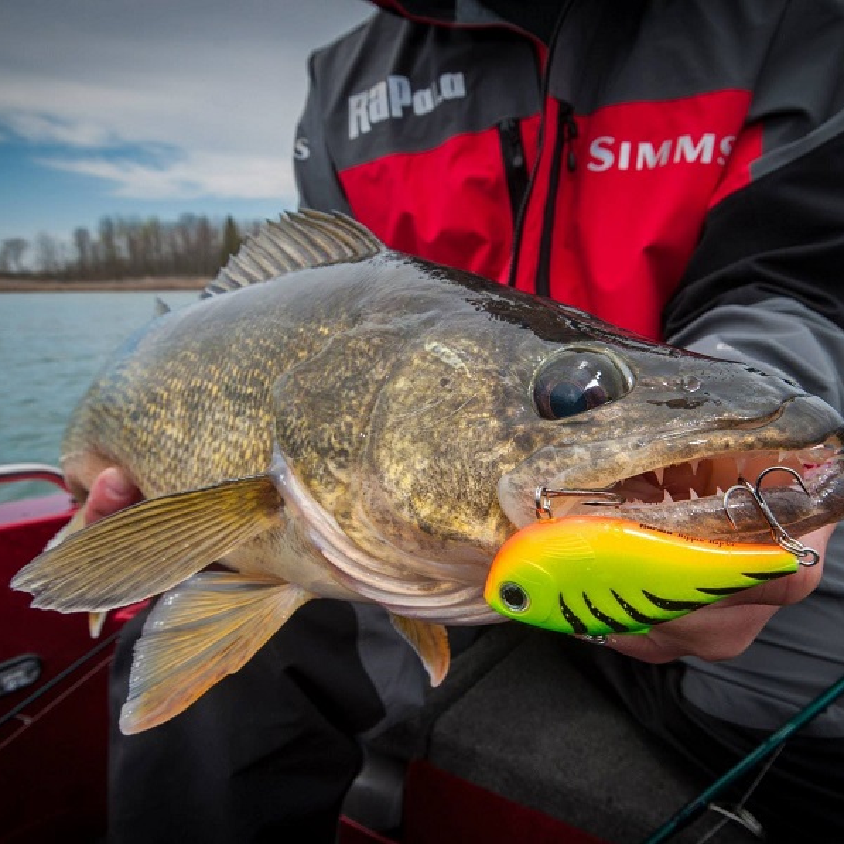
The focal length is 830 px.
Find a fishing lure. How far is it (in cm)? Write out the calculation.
Pixel: (625, 571)
Edge pixels: (487, 580), (815, 557)
Apparent size = sqrt((815 - 487)^2 + (580 - 557)^2) = 329 px
Physical size ≈ 7.0 cm
Distance = focal length * physical size / apparent size = 830 * 7.0 / 329 = 17.7 cm
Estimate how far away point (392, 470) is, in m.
0.231
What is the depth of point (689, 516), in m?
0.175
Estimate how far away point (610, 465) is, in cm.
18.8
